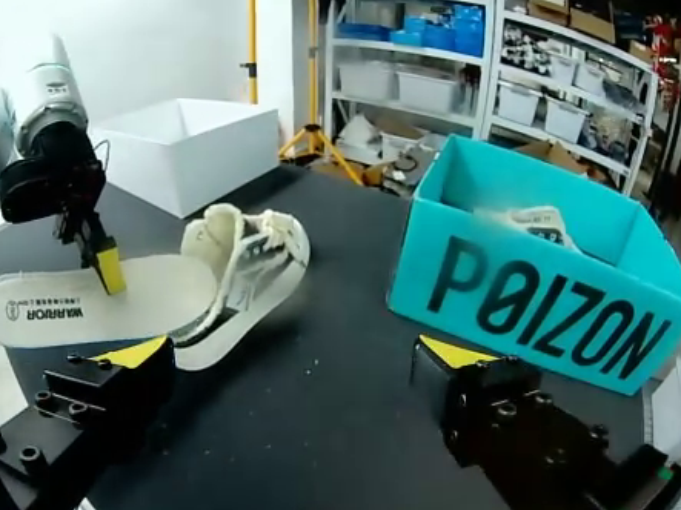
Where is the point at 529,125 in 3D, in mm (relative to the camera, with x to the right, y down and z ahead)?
(1244, -789, 1710)

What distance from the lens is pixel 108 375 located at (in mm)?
63

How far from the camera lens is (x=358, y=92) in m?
2.15

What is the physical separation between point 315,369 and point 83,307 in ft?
0.76

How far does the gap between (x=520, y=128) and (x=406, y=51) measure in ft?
2.96

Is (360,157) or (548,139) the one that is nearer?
(548,139)

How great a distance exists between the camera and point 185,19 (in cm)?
130.4

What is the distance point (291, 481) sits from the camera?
0.741 ft

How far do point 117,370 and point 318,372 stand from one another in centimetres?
27.1

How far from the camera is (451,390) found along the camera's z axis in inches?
3.28

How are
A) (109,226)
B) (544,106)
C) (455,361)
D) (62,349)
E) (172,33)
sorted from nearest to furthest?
(455,361)
(62,349)
(109,226)
(172,33)
(544,106)

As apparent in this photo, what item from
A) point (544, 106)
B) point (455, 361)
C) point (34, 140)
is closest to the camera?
point (455, 361)

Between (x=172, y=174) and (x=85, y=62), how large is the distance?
125.3 centimetres

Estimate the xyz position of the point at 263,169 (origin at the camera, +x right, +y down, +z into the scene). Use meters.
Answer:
(-0.168, -0.188, 0.684)

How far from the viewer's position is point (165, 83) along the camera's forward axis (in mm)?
1417

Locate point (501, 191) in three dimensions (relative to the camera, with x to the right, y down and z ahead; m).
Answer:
(0.286, -0.105, 0.512)

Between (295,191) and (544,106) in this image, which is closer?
(295,191)

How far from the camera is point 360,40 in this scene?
1.95m

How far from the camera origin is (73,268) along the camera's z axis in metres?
0.39

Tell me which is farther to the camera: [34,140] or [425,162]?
[425,162]

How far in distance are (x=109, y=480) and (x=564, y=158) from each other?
1956 millimetres

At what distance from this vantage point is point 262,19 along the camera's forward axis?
73.06 inches

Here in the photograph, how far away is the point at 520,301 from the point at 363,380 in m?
0.18
